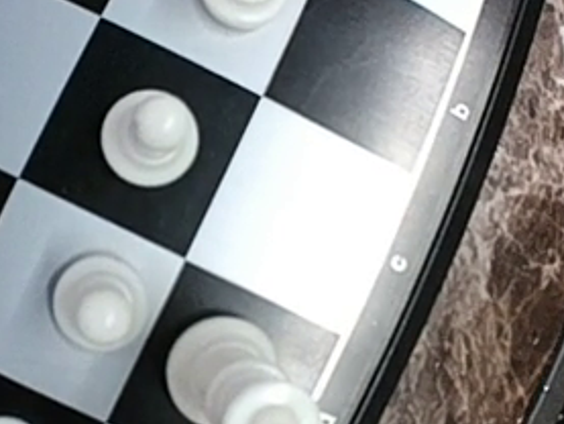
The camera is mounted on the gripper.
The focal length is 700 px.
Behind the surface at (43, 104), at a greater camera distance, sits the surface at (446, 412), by 0.036 meters.
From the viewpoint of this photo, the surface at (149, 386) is 0.115 meters away.
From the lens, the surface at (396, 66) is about 0.129 meters away.
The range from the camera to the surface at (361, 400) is 0.126 meters.
